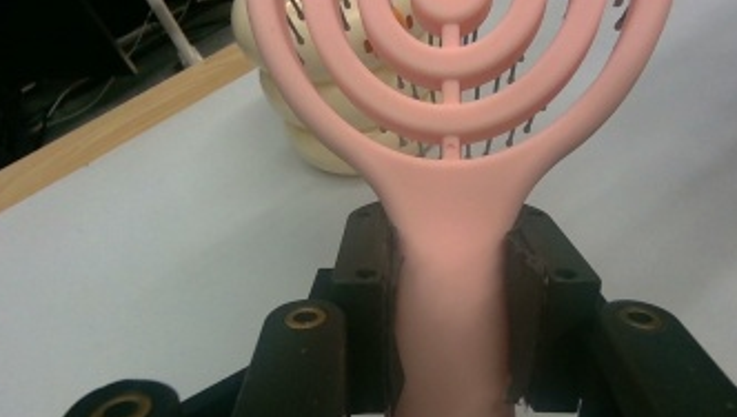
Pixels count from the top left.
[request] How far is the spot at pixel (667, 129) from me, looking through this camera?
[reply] Somewhere near 24.6 centimetres.
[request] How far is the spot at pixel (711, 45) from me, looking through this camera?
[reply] Somewhere near 27.7 centimetres.
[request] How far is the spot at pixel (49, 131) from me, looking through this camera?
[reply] Somewhere near 166.8 centimetres.
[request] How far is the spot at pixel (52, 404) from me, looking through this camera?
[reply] Somewhere near 23.9 centimetres.
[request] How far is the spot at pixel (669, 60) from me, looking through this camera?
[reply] Somewhere near 27.8 centimetres.
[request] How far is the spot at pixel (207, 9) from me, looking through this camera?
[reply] Somewhere near 194.7 centimetres.
